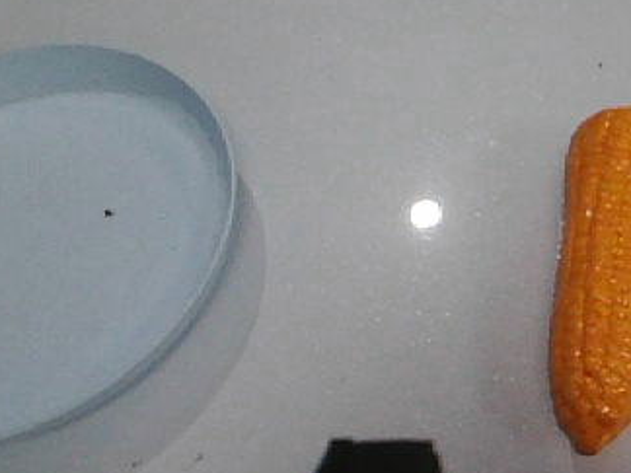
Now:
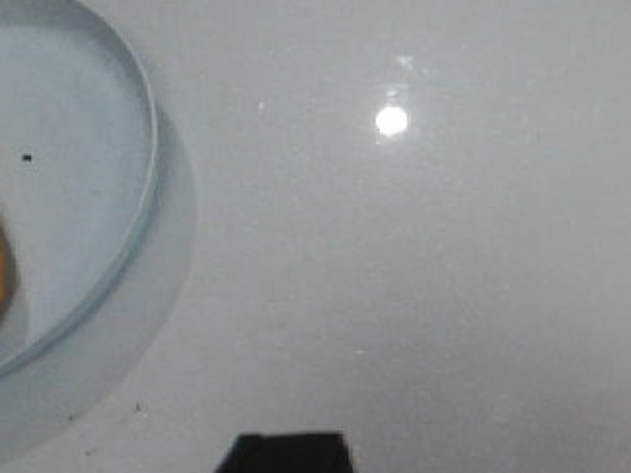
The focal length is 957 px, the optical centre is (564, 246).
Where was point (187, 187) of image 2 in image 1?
[257, 247]
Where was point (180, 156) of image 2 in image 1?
[252, 218]
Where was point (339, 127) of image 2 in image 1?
[403, 196]
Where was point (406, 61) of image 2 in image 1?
[464, 132]
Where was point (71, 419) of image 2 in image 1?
[133, 464]
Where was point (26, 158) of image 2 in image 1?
[107, 214]
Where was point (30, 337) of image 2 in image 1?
[100, 383]
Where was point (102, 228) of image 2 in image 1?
[175, 283]
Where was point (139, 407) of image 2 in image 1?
[199, 455]
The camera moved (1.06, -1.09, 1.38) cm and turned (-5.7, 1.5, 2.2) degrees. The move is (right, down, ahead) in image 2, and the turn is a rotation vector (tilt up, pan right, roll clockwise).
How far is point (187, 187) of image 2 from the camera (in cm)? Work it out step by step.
In image 1: (257, 247)
Lens distortion: small
Corrected for the turn = (257, 247) rotated by (5.7, -1.5, -2.2) degrees = (226, 164)
Parallax in x = 226 - 187 = 39 px
Pixels from centre = 226 - 564 = -338 px
Depth = (focal length · move right - pixels from centre · move ahead) / parallax = (957 · 1.06 - (-338) · 1.38) / 39 = (1014.42 - (-466.44)) / 39 = 1480.86 / 39 = 38.0 cm
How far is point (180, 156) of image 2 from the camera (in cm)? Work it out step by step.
In image 1: (252, 218)
Lens distortion: small
Corrected for the turn = (252, 218) rotated by (5.7, -1.5, -2.2) degrees = (219, 134)
Parallax in x = 219 - 180 = 39 px
Pixels from centre = 219 - 564 = -345 px
Depth = (focal length · move right - pixels from centre · move ahead) / parallax = (957 · 1.06 - (-345) · 1.38) / 39 = (1014.42 - (-476.1)) / 39 = 1490.52 / 39 = 38.2 cm
